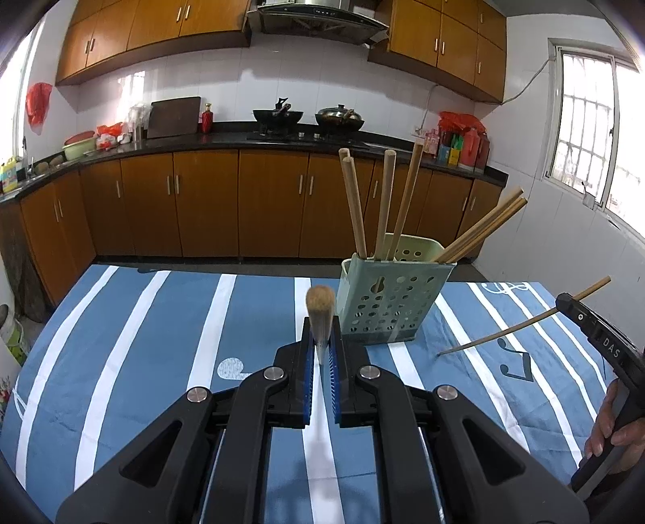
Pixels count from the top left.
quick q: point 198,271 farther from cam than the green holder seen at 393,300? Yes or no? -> Yes.
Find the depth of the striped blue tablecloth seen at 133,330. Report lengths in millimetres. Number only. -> 271
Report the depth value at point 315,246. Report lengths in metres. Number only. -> 1.547
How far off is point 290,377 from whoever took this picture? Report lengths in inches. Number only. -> 3.1
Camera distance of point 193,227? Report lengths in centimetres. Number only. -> 131.9
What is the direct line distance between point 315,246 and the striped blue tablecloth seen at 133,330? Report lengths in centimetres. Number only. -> 131.0
